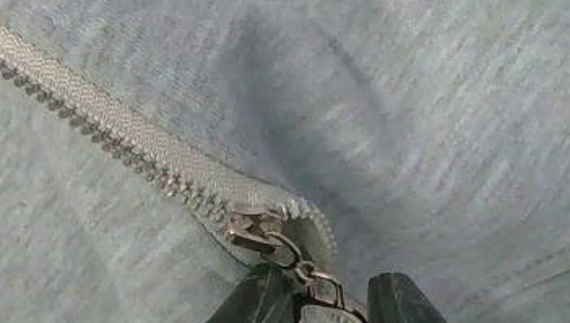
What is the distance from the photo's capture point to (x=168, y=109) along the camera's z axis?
0.144 meters

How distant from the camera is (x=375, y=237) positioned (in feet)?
0.638

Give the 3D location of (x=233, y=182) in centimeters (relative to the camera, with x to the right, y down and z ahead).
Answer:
(-1.0, 0.4, 14.1)

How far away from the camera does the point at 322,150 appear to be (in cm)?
18.4

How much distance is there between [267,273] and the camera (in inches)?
5.41

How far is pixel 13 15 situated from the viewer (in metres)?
0.143

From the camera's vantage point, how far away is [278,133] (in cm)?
17.9

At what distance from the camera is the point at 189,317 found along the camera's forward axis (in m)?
0.179

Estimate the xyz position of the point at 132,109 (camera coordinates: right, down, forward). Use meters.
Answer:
(-0.029, -0.010, 0.142)

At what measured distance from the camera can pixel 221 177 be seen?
0.141 meters

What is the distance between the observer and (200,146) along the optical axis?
14.3 cm
